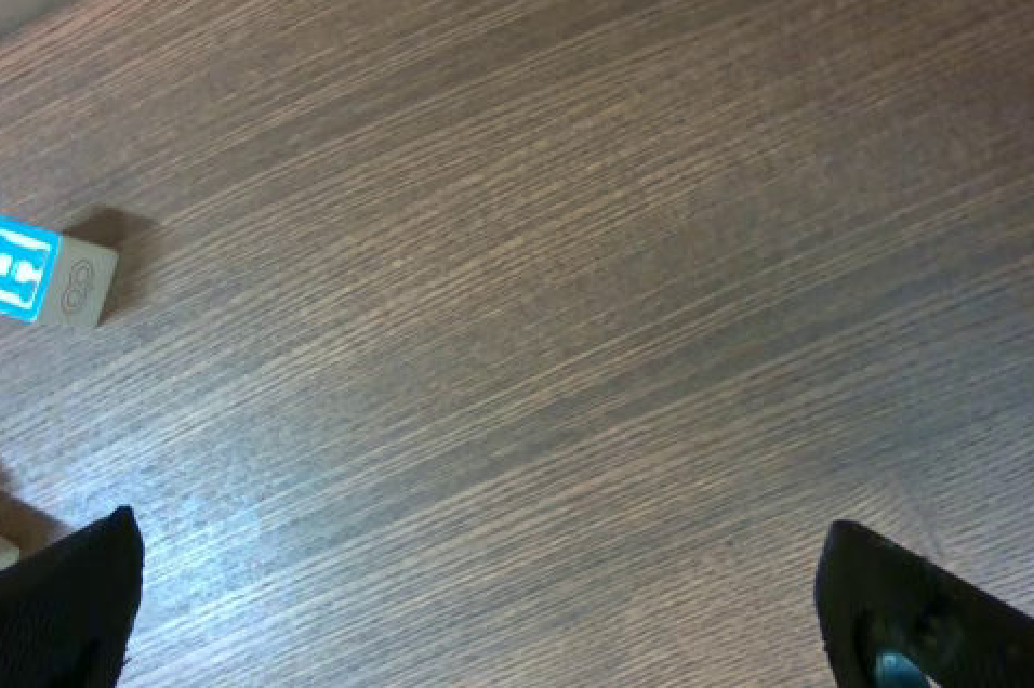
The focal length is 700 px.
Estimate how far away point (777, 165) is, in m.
0.23
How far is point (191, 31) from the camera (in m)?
0.26
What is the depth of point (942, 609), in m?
0.07
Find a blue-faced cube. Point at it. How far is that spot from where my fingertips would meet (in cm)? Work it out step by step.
Where the fingertips would meet: at (478, 554), depth ≈ 9.5 cm
Blue-faced cube: at (42, 273), depth ≈ 22.8 cm
Ahead = object depth - fingertip depth = 22.8 - 9.5 = 13.3 cm
Right of the fingertips ≈ -14.3 cm
Down from the fingertips ≈ -4.2 cm
Distance = sqrt(ahead^2 + right^2 + down^2) = sqrt(13.3^2 + (-14.3)^2 + (-4.2)^2) = 20.0 cm
